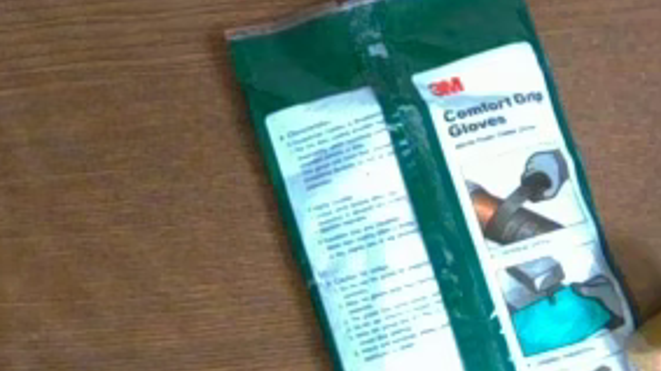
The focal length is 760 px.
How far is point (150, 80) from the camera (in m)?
0.37
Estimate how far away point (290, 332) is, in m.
0.35
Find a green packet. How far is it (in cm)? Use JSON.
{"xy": [426, 169], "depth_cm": 33.6}
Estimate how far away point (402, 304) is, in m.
0.33
